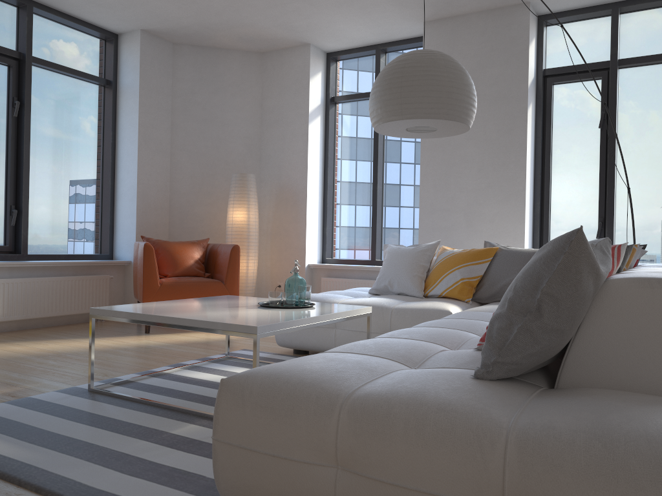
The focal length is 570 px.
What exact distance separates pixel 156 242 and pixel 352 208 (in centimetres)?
219

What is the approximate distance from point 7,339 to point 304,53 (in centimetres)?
404

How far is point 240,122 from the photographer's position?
6500 mm

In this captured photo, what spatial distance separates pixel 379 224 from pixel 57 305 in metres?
3.29

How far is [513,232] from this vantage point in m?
5.12

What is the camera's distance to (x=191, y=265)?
5.40 metres

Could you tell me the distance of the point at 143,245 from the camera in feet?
16.3

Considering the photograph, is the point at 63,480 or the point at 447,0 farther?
the point at 447,0

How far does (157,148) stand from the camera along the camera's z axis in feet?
20.2

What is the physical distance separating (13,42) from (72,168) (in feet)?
4.09

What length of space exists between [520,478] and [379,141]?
5.25m

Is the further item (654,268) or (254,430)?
(654,268)

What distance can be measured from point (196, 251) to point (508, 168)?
3.02 m

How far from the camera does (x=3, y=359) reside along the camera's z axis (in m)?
3.77

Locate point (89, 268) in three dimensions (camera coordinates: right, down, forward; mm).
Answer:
(-2371, 200, 5631)

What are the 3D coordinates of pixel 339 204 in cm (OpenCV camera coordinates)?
(10, -50, 656)

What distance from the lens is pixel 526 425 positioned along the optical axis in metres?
1.25

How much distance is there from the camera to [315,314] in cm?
291

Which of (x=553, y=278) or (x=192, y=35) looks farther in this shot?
(x=192, y=35)

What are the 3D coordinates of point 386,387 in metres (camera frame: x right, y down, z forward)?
(0.14, 0.36, 1.50)

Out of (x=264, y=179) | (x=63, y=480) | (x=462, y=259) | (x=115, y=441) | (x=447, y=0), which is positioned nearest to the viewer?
(x=63, y=480)

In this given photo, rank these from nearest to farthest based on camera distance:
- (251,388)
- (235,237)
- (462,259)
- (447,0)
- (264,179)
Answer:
(251,388) < (462,259) < (447,0) < (235,237) < (264,179)

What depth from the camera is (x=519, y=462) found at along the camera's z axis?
1211 mm
